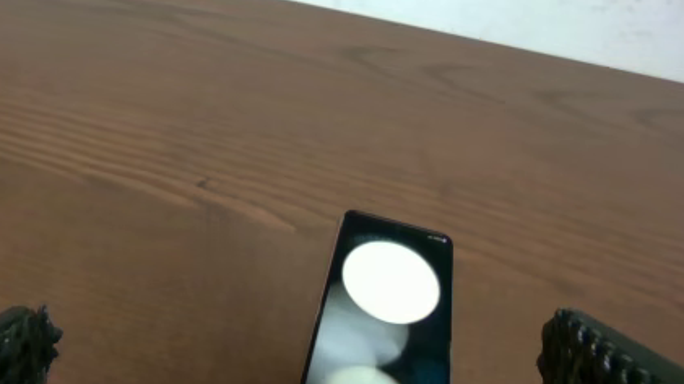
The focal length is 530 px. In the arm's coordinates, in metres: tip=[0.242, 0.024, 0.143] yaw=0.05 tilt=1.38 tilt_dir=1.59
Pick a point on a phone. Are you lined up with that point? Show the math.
Phone: pixel (374, 378)
Spot straight below the gripper: below the picture
Gap right in the picture ≈ 0.056 m
Gap up in the picture ≈ 0.078 m
Picture right, in the arm's axes = (cos(yaw), sin(yaw)) = (cos(0.05), sin(0.05)) = (0.999, 0.050)
Picture up, in the arm's axes = (-sin(yaw), cos(yaw)) = (-0.050, 0.999)
Move = gap right × picture right + gap up × picture up = 0.056 × (0.999, 0.050) + 0.078 × (-0.050, 0.999) = (0.052, 0.081) m
Goal = tip + move = (0.242, 0.024) + (0.052, 0.081) = (0.294, 0.105) m
Length of the move = √(0.052² + 0.081²) = 0.096 m
Lined up (within 0.02 m)? 0.096 ≥ 0.02, so no
